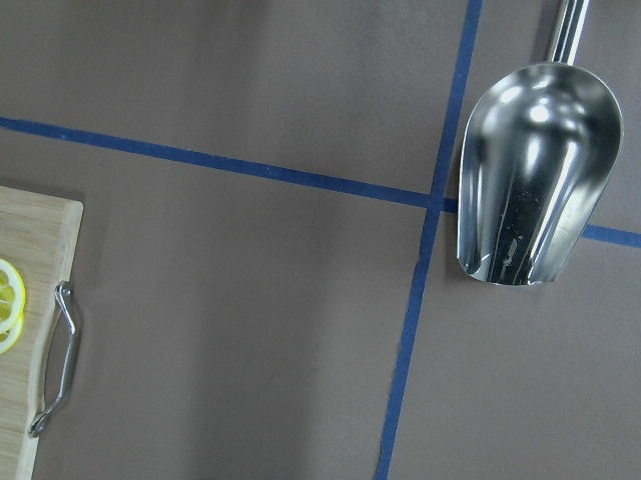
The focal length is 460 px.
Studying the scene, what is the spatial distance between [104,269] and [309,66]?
21.9cm

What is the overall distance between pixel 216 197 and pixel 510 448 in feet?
0.929

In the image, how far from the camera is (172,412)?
1.150 ft

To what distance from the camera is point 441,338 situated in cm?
33.8

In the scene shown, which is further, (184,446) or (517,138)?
(184,446)

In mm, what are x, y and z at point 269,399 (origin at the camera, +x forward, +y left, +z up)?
(346, 39, -121)

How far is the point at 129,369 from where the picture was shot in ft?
1.157

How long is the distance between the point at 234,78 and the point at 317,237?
136 mm

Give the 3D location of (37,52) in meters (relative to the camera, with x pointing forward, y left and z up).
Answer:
(0.359, 0.221, 0.145)

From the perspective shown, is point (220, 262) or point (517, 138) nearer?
point (517, 138)

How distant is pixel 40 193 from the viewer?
35.8 cm

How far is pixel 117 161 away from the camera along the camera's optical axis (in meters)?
0.354

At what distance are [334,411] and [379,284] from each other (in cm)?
10.0

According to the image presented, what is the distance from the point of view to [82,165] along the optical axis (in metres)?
0.356

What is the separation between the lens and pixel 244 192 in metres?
0.348

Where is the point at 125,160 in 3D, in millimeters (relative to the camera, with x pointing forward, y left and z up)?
(354, 150, 60)

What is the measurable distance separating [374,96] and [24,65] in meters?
0.273

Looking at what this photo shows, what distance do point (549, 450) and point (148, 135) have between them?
37.6 cm

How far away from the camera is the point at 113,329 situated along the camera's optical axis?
354 millimetres

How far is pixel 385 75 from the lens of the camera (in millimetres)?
342
